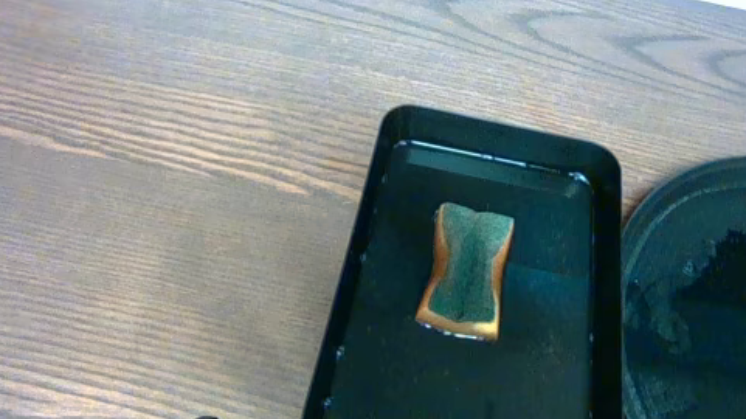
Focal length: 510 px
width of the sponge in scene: 5 cm
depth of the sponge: 33 cm
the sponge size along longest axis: 9 cm
